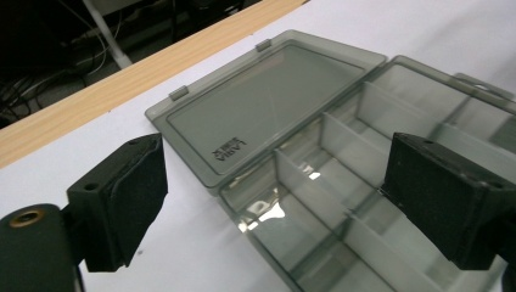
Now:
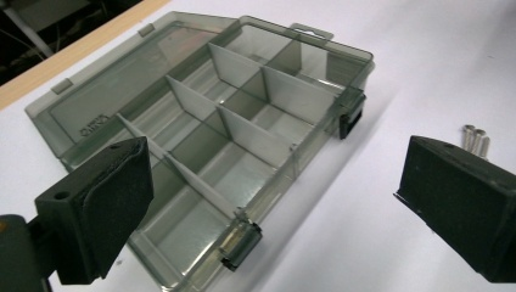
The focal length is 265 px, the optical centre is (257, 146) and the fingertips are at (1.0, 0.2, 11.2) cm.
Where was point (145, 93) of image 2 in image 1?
[300, 128]
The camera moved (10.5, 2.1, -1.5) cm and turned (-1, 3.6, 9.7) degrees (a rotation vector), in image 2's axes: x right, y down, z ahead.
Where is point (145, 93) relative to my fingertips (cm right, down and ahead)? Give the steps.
In image 1: (300, 128)
Lens distortion: small
Corrected for the turn = (300, 128) rotated by (1, -3.6, -9.7) degrees = (279, 118)
Parallax in x = 279 - 145 = 134 px
Pixels from centre = 279 - 257 = 22 px
Depth = (focal length * move right - pixels from centre * move ahead) / parallax = (265 * 10.5 - 22 * (-1.5)) / 134 = (2782.5 - (-33)) / 134 = 2815.5 / 134 = 21.0 cm
Right of the camera = (x - centre x) * depth / focal length = (145 - 257) * 21.0 / 265 = -8.9 cm
Down from the camera = (y - centre y) * depth / focal length = (93 - 146) * 21.0 / 265 = -4.2 cm
Offset = (right, down, depth) - fingertips = (-8.9, -4.2, 21.0) - (1.0, 0.2, 11.2) = (-9.9, -4.4, 9.8) cm
Would closing now pinch that exact spot? no
